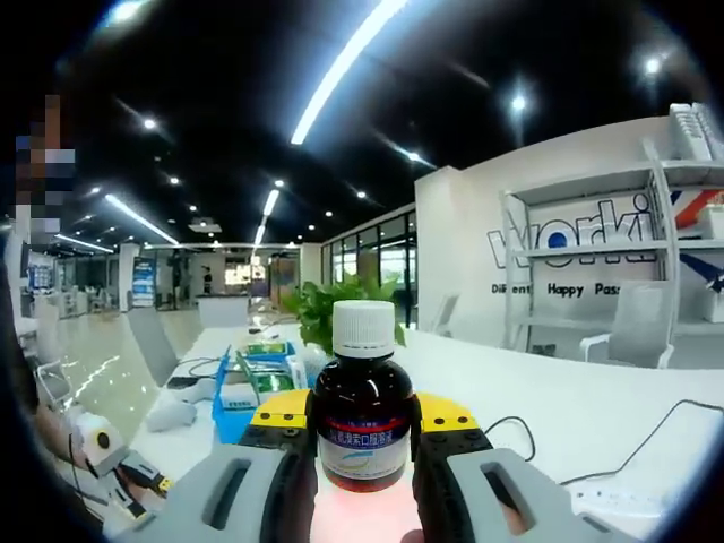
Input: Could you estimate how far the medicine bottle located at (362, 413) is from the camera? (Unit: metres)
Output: 0.08 m.
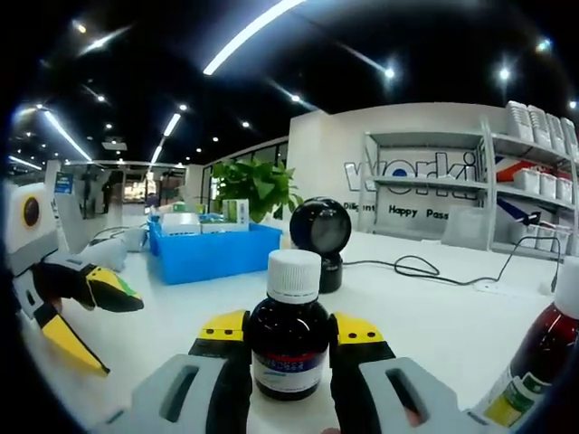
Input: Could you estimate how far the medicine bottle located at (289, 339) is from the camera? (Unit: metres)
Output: 0.08 m.
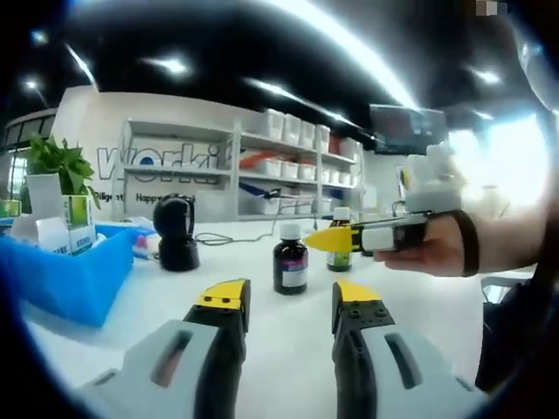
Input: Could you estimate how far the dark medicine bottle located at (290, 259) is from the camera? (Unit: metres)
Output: 0.23 m.
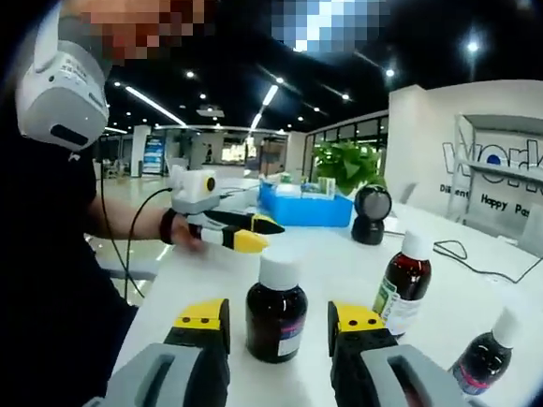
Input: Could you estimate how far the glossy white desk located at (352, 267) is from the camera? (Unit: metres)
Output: 0.31 m.
